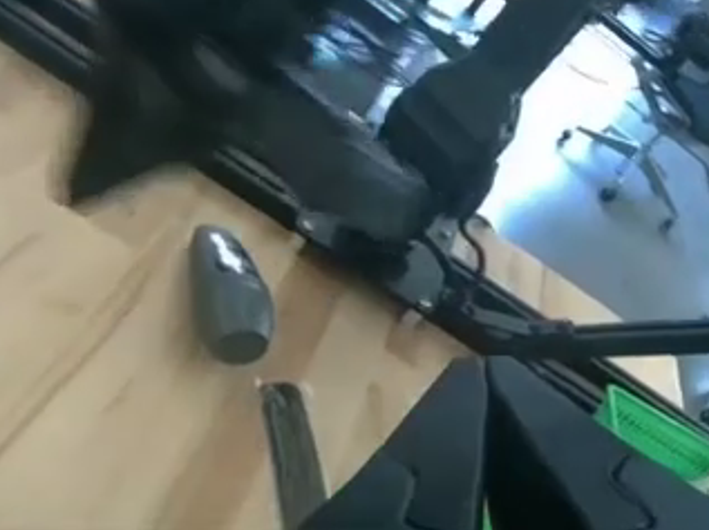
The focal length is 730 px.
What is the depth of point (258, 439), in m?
0.423
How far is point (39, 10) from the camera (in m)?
0.549
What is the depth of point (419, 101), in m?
0.493
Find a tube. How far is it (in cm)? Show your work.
Pixel: (231, 291)
Edges: (190, 297), (268, 290)
Span in the image = sqrt((268 - 190)^2 + (297 - 290)^2) = 78 px
True span: about 4.9 cm
Depth = focal length * true span / span in the image = 730 * 4.9 / 78 = 45.9 cm
